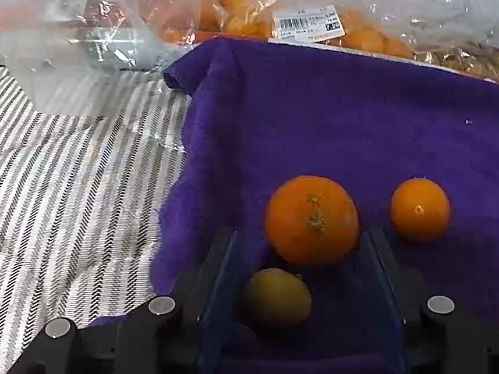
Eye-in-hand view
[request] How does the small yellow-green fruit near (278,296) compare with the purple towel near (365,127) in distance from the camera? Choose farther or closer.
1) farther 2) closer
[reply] 2
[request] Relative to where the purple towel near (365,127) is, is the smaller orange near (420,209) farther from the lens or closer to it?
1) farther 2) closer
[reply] 2
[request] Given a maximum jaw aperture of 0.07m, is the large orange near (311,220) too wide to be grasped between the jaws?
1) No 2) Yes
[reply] 1
